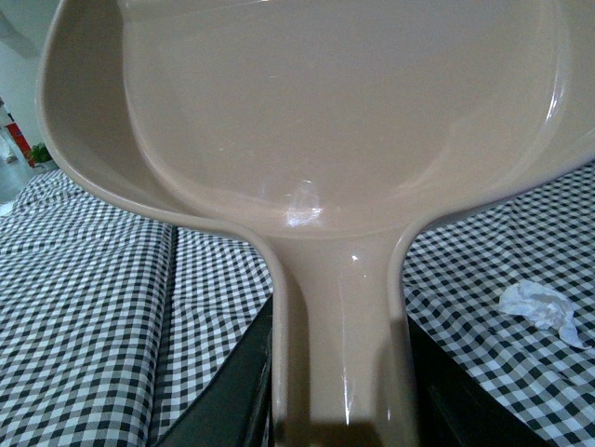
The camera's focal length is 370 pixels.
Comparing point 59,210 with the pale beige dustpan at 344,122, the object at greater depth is point 59,210.
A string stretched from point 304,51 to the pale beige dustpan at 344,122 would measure 38 mm.
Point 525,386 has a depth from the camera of 392 mm.
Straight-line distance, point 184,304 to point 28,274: 335 mm.
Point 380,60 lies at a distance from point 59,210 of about 1079 mm.
